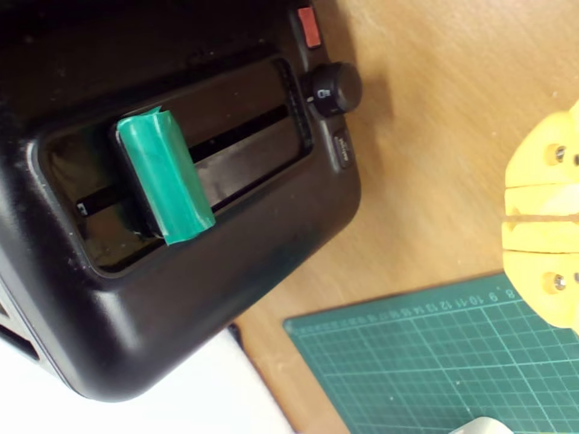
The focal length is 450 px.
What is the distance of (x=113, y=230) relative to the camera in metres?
0.215

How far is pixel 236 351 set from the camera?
0.673 meters

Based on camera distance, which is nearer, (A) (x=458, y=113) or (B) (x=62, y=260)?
(B) (x=62, y=260)

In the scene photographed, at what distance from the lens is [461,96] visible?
0.330 m

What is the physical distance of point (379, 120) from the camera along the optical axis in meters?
0.378

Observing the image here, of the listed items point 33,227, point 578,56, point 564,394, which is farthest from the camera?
point 564,394

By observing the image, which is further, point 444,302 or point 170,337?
point 444,302

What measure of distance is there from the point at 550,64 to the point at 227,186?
0.213 meters

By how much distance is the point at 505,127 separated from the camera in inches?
12.62

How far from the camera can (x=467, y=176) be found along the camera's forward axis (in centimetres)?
35.1

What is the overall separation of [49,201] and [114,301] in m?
0.058

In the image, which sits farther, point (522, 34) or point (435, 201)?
point (435, 201)

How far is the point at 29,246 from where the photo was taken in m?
0.195

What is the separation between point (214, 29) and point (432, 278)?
0.282 metres

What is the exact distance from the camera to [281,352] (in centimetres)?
62.2

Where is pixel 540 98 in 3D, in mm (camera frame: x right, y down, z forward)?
(160, -76, 300)

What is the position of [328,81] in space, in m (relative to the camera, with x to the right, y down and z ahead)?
(0.027, -0.093, 0.311)

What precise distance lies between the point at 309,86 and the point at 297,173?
2.47 inches

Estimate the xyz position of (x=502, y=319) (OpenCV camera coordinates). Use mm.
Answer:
(175, 85, 381)

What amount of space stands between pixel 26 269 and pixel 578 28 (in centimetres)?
32.7

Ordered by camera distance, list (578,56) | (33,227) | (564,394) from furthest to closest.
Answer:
1. (564,394)
2. (578,56)
3. (33,227)

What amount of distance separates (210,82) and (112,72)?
59mm

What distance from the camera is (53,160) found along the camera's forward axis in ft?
0.640
